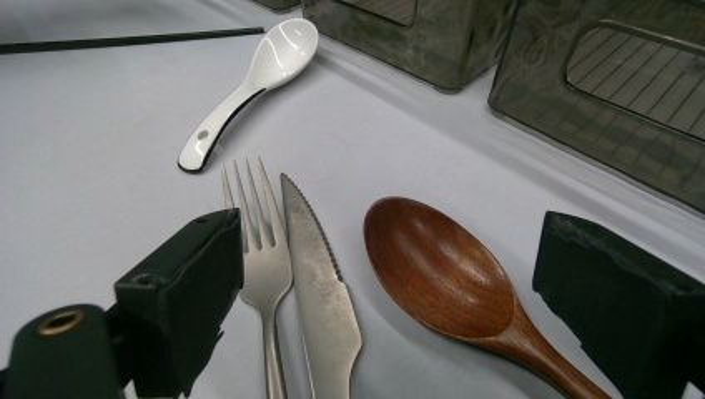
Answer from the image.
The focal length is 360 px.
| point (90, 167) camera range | 7.8 inches. |
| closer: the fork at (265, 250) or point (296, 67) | The fork at (265, 250). |
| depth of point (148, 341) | 2.3 inches. |
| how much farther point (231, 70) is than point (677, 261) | 4.4 inches. |
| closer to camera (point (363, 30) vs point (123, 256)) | Point (123, 256). |
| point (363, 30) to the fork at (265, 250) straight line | 6.6 inches. |
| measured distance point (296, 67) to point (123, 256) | 5.8 inches. |
